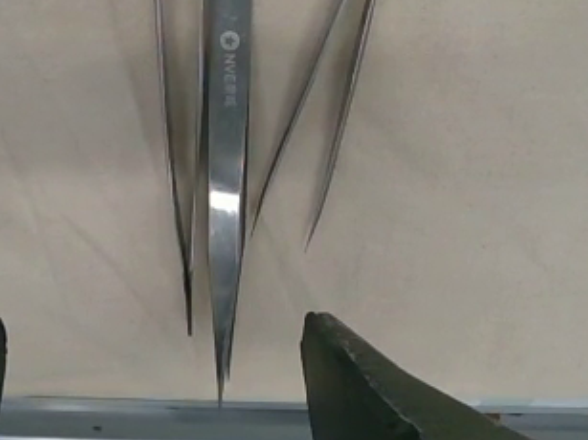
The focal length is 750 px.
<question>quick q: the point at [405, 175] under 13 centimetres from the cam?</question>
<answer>no</answer>
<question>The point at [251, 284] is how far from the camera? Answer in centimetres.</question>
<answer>22.3 centimetres or so.</answer>
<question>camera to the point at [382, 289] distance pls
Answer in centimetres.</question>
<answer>Estimated at 22.4 centimetres.</answer>
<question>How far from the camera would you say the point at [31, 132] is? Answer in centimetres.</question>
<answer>19.5 centimetres, roughly.</answer>
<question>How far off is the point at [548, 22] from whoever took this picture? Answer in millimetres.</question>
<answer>Looks like 183 millimetres.</answer>
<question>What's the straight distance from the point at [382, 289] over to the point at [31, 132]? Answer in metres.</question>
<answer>About 0.110 metres.</answer>
